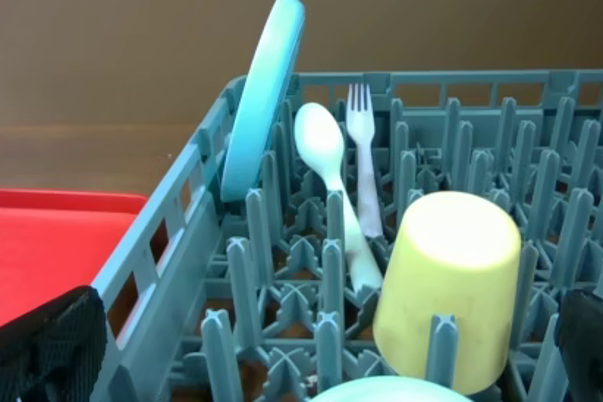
Query: What is the separation between the fingertips and the plate @ <264, 94>? Tell me briefly.
Result: About 24.2 cm.
Query: How much do the fingers need to go left or right to get in line with the cup @ <454, 285>? Tell me briefly.
Result: Best guess: 5.5 cm right.
Query: Let me know the depth of the cup @ <454, 285>. Tell me briefly.
Result: 21.5 cm from the camera.
